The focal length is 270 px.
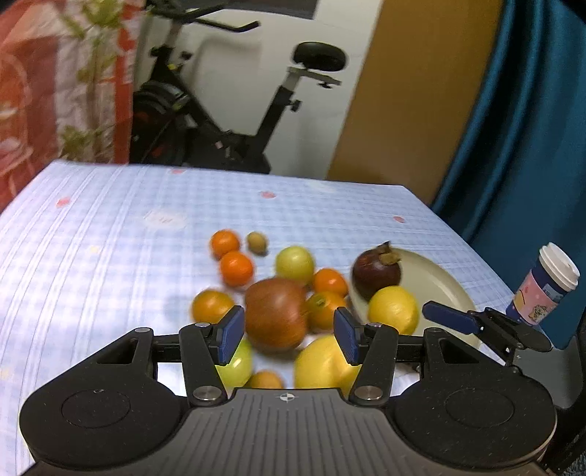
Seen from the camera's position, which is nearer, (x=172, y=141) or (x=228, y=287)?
(x=228, y=287)

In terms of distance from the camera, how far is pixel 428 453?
0.117 ft

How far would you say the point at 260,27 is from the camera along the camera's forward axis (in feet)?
3.257

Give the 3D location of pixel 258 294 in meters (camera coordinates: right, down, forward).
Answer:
(-0.028, 0.046, 0.219)

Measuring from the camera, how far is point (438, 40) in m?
0.472

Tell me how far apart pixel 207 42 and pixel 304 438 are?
4.929 feet

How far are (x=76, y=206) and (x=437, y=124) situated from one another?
79.5cm

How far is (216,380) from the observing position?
6.4cm

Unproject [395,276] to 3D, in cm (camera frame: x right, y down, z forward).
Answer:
(11.4, 4.3, 28.8)

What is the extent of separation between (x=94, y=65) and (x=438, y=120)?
110.2cm

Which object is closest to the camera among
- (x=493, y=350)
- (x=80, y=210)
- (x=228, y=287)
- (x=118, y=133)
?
(x=493, y=350)

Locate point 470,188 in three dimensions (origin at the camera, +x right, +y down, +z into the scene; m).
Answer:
(0.489, -0.140, 0.633)

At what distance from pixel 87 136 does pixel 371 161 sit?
3.185ft

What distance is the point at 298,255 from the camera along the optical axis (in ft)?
0.948

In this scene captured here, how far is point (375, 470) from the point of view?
34 millimetres

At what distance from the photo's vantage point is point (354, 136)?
66.9cm

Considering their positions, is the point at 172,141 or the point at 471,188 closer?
the point at 471,188

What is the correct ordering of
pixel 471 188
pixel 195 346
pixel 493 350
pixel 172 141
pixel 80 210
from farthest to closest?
pixel 172 141
pixel 471 188
pixel 80 210
pixel 493 350
pixel 195 346

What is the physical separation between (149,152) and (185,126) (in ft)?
0.748

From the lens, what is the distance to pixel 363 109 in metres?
0.623

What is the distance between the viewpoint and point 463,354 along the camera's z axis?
71 mm

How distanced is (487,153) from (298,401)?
0.776 m

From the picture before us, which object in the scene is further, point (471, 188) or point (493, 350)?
point (471, 188)
